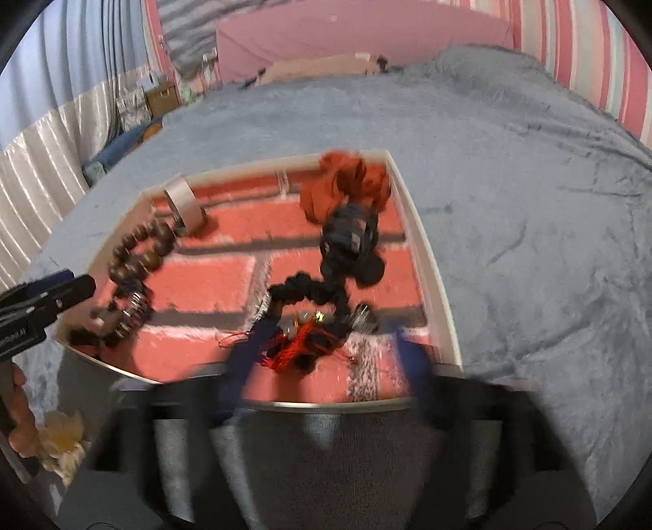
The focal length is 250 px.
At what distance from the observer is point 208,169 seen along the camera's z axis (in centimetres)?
36.2

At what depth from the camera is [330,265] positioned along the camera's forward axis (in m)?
0.168

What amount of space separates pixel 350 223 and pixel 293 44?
1.651 meters

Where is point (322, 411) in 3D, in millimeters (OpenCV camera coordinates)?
(-2, 75, 108)

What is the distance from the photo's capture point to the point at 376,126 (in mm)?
405

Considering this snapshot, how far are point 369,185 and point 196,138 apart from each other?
0.532 m

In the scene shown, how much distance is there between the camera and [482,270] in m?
0.175

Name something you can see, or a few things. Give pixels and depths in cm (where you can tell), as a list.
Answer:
- red tassel ornament [298,347]: 13.3 cm
- cream fabric flower [61,440]

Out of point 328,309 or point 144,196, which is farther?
point 144,196

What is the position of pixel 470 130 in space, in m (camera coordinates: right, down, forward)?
(0.285, -0.255, 0.392)

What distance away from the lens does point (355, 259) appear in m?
0.157

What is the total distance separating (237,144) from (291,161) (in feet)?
0.746

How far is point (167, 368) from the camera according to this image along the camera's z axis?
0.466 feet

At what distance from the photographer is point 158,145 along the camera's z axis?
56.7 cm

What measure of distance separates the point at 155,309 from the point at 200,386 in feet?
0.509

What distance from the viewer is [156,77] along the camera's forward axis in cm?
125.1

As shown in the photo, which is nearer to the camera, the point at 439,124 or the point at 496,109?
the point at 439,124

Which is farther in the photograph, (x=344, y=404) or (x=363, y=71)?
(x=363, y=71)
